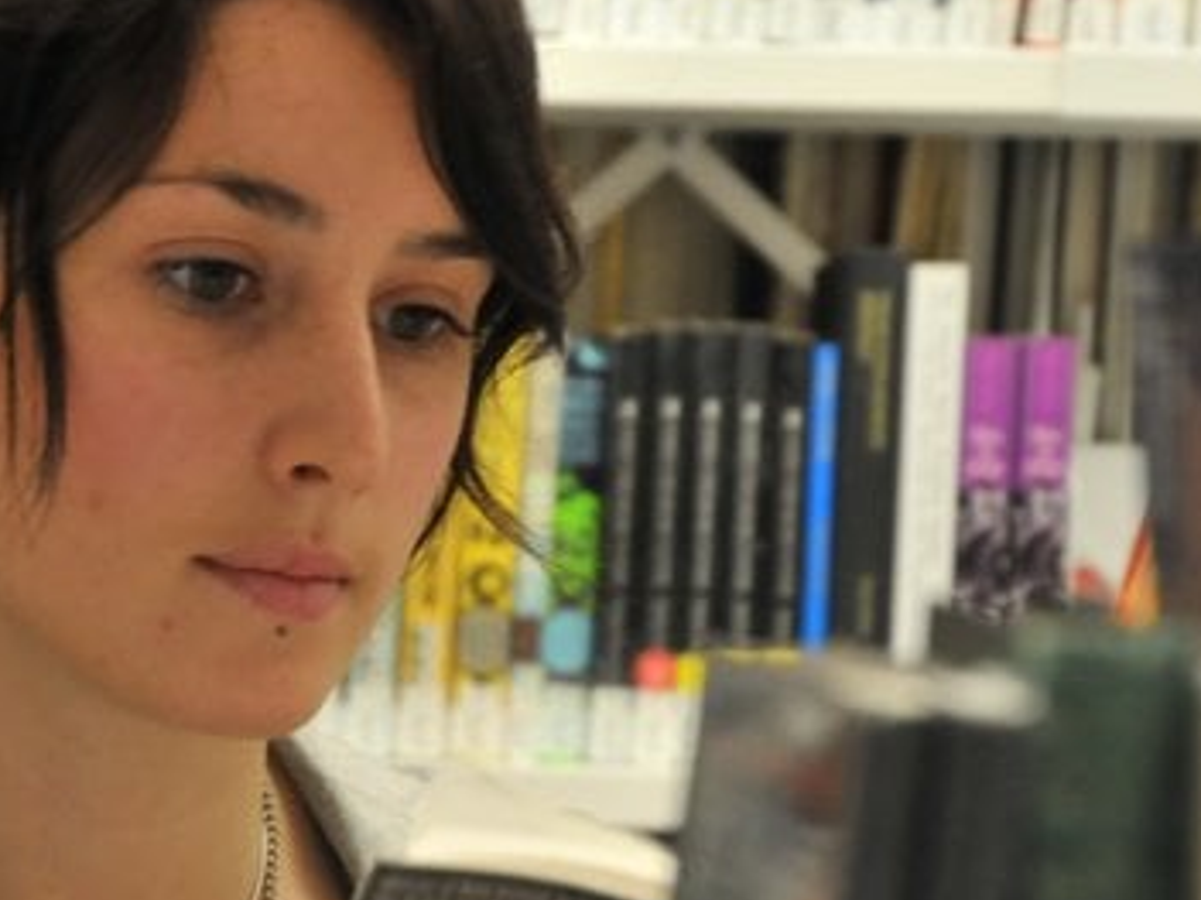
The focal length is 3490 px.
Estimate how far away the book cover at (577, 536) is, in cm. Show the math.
Edge pixels: (593, 340), (564, 687)
Physical span ≈ 26.4 cm
Apparent span = √((593 - 564)² + (687 - 340)²) = 348 px
Distance = focal length × physical span / apparent span = 3490 × 26.4 / 348 = 264.8 cm
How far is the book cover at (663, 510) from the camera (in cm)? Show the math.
Edge pixels: (669, 328), (656, 649)
Physical span ≈ 24.5 cm
Apparent span = √((669 - 656)² + (649 - 328)²) = 321 px
Distance = focal length × physical span / apparent span = 3490 × 24.5 / 321 = 266.4 cm
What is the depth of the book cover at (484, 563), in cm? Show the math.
Edge pixels: (497, 382), (476, 761)
Physical span ≈ 28.3 cm
Apparent span = √((497 - 476)² + (761 - 382)²) = 380 px
Distance = focal length × physical span / apparent span = 3490 × 28.3 / 380 = 259.9 cm
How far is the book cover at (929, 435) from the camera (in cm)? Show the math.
Edge pixels: (939, 262), (914, 660)
Physical span ≈ 30.5 cm
Apparent span = √((939 - 914)² + (660 - 262)²) = 399 px
Distance = focal length × physical span / apparent span = 3490 × 30.5 / 399 = 266.8 cm
